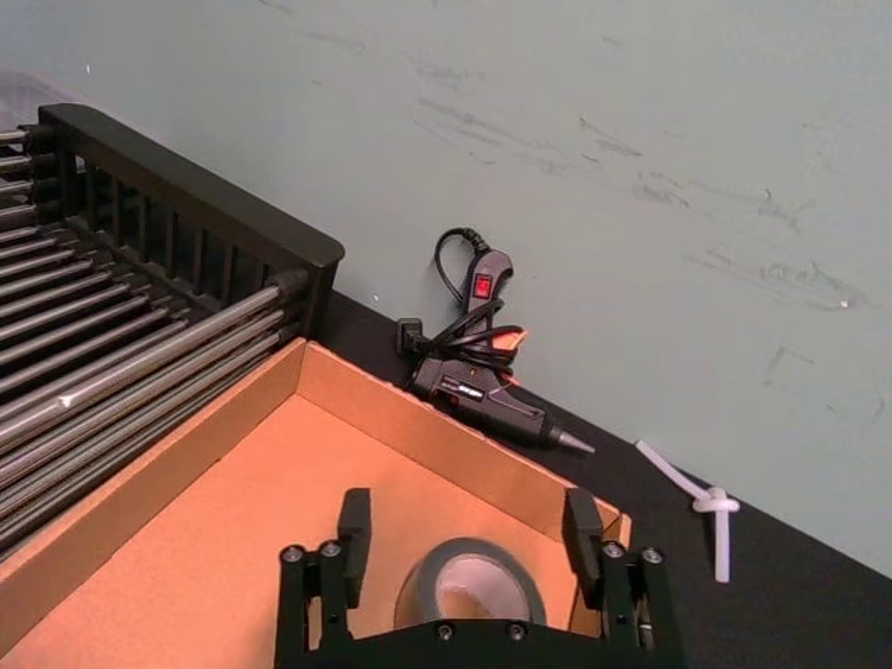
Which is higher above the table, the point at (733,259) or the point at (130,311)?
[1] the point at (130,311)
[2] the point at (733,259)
2

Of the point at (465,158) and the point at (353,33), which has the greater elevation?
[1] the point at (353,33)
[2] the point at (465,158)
1

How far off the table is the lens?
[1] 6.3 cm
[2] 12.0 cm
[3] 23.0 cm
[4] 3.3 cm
3

